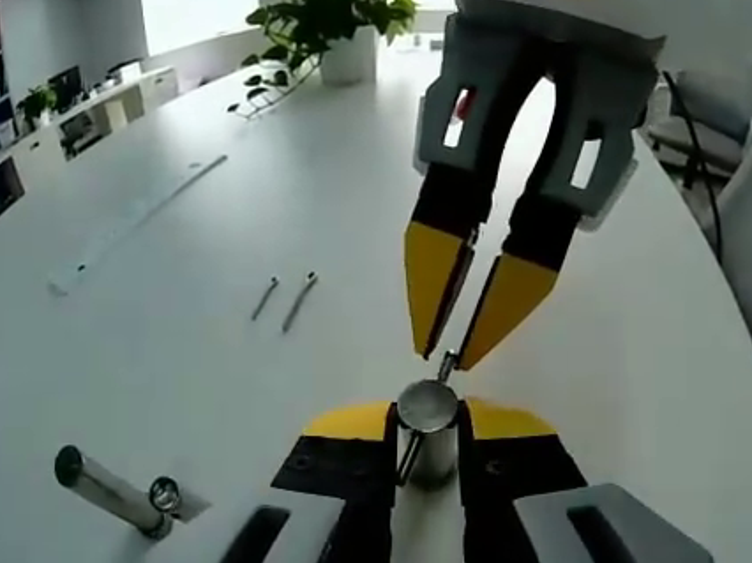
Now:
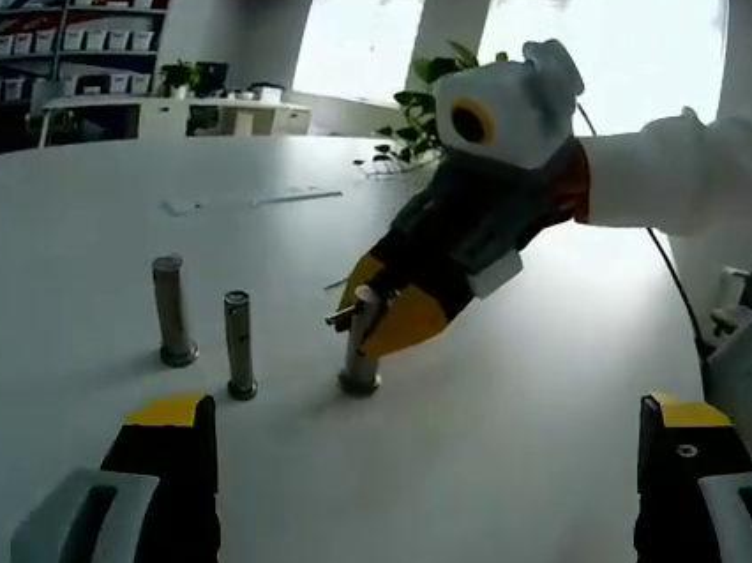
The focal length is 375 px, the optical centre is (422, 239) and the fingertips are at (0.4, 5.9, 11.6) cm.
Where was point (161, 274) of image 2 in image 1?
[70, 474]
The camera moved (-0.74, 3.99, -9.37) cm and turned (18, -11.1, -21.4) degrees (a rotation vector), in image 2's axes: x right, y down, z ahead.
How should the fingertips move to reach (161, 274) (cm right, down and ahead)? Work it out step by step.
In image 1: (70, 474)
Lens distortion: too large to triangulate
Depth by eye ≈ 16.5 cm
Right of the camera ≈ -14.0 cm
Down from the camera ≈ 1.9 cm
Offset = (right, down, depth) − fingertips = (-14.0, 1.9, 16.5) − (0.4, 5.9, 11.6) = (-14.4, -4.0, 4.9) cm
If I closed now, would that point be between the fingertips? no
